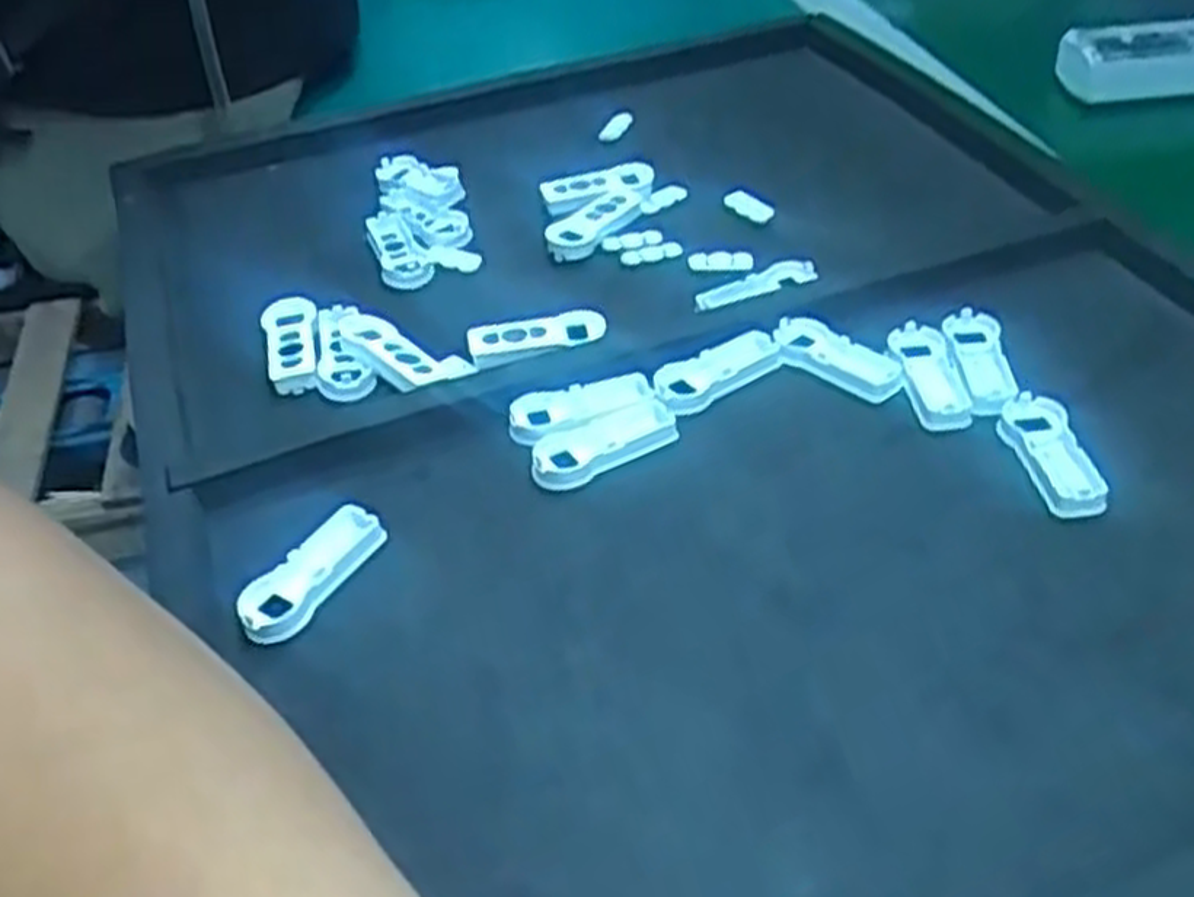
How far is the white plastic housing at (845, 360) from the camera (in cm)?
45.6
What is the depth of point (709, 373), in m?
0.45
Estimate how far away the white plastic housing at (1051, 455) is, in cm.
40.6
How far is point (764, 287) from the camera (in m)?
0.49
